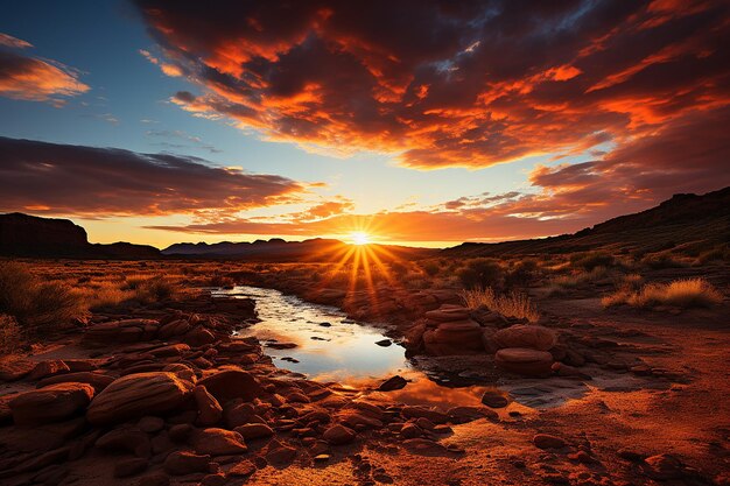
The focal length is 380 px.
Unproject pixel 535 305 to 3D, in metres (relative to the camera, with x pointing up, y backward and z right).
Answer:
(-2.78, -16.70, 7.55)

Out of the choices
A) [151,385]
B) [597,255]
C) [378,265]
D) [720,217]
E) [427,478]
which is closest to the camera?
[427,478]

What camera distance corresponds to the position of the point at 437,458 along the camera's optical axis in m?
5.10

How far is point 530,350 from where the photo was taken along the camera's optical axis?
9547mm

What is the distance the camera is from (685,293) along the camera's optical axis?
14.5 meters

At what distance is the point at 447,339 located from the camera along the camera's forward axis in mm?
11766

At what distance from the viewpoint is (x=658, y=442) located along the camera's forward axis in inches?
205

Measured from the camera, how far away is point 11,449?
15.9ft

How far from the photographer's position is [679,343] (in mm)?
10672

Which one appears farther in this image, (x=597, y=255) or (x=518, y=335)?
(x=597, y=255)

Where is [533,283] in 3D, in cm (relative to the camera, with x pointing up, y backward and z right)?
(-275, -2544, 1135)

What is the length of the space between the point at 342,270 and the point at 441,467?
115 feet

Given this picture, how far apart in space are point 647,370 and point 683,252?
118ft

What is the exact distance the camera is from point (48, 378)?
22.7 feet

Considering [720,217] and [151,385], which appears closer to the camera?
[151,385]

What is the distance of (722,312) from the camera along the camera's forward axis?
43.6 feet

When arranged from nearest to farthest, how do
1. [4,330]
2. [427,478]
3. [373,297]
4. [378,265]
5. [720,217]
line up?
[427,478], [4,330], [373,297], [378,265], [720,217]

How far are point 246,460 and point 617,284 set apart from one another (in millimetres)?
20982

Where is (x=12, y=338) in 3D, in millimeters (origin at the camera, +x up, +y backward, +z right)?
(-2389, -9438, -8813)

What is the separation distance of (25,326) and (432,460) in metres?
12.8

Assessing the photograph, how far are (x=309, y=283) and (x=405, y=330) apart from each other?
62.7 feet

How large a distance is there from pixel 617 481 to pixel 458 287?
2060 cm

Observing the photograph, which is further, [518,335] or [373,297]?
[373,297]
